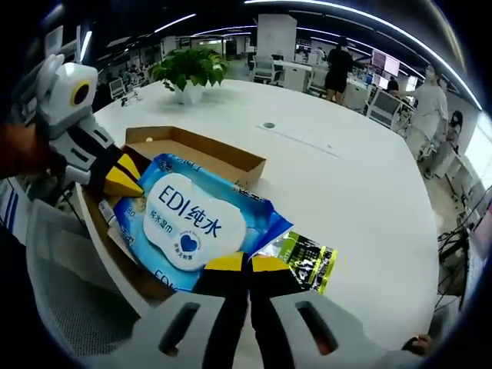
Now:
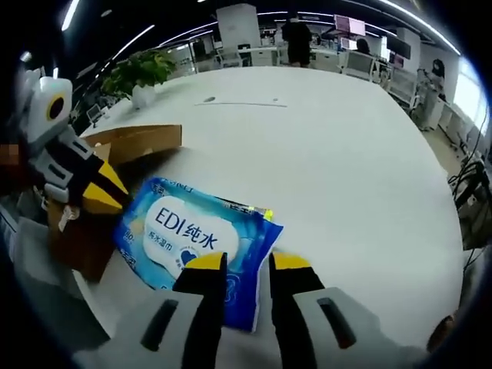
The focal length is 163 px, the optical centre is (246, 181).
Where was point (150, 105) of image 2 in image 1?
[196, 105]
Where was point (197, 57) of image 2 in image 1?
[227, 55]
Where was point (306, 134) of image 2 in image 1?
[355, 191]
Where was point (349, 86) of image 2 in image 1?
[382, 140]
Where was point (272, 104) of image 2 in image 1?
[325, 150]
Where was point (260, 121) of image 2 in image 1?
[323, 170]
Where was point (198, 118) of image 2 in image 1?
[266, 147]
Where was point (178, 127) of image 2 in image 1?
[263, 161]
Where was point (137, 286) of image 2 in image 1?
hidden
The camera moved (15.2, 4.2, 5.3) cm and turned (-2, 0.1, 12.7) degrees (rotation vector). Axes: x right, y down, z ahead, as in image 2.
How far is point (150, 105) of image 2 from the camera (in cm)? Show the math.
In image 1: (196, 105)
Lens distortion: too large to triangulate
Depth ~ 61.6 cm
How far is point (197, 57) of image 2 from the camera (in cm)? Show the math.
In image 1: (227, 55)
Lens distortion: too large to triangulate
Depth ~ 445.8 cm
